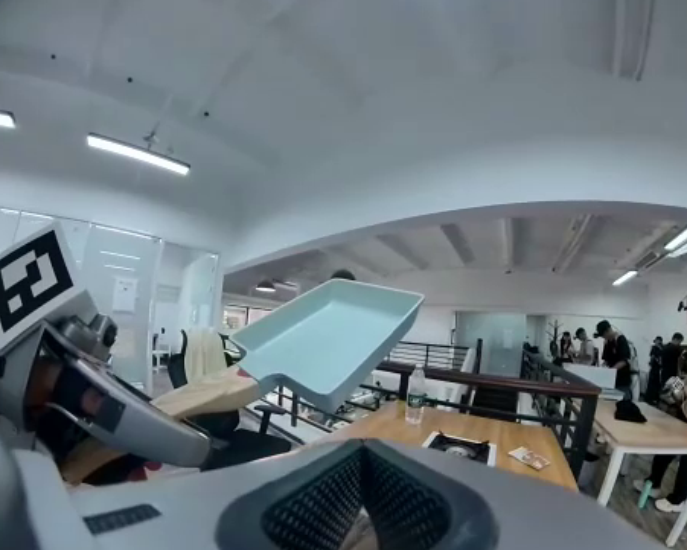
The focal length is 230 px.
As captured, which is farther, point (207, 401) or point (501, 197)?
point (501, 197)

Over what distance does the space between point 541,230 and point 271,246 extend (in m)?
4.75

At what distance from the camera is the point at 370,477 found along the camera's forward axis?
75 millimetres

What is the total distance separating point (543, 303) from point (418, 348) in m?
3.62

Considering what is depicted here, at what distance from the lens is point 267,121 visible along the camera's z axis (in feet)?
8.48

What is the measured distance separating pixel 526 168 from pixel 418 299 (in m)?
1.71

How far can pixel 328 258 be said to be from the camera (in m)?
6.04

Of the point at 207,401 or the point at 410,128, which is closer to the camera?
the point at 207,401

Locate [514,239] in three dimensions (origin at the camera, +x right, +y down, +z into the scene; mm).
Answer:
(3543, -884, 4152)

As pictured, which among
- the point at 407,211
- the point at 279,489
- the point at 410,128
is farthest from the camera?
the point at 410,128

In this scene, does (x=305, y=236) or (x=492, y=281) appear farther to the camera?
(x=492, y=281)

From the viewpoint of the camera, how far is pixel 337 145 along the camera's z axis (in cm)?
265.3

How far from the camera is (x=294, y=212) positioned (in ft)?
9.18

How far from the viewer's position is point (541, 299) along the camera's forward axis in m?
4.54

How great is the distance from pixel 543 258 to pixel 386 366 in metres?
5.34

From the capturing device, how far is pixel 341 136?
2641 millimetres

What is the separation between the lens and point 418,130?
6.481 ft

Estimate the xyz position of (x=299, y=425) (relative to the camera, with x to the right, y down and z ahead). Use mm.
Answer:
(-512, 1585, 2110)

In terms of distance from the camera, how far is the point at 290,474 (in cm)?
6.1

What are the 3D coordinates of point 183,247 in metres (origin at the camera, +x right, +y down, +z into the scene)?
(-2.413, -0.492, 3.220)

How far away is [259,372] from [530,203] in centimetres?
172.0

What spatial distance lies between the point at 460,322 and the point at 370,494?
22.679 ft

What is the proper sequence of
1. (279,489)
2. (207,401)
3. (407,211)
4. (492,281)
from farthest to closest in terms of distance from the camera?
(492,281) > (407,211) > (207,401) > (279,489)
